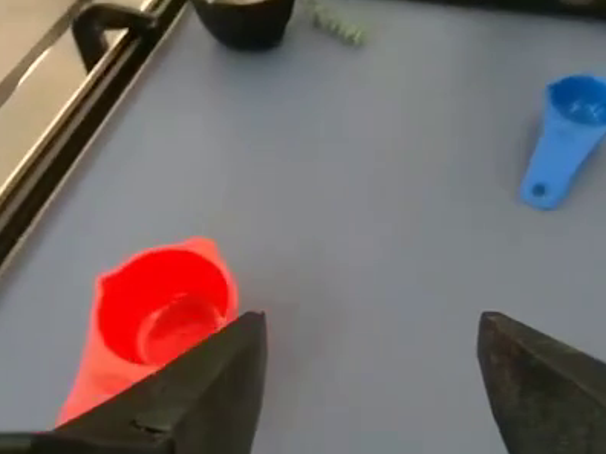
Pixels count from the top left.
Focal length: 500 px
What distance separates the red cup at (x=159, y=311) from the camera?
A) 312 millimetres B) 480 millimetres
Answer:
A)
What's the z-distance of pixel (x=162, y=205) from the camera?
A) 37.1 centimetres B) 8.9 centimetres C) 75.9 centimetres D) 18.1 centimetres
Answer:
A)
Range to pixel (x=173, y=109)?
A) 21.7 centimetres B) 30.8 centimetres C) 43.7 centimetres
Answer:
C)
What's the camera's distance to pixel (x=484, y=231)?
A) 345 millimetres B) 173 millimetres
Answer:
A)
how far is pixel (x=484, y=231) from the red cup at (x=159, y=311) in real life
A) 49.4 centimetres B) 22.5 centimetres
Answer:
B)
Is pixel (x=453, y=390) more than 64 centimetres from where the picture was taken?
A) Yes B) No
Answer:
B)
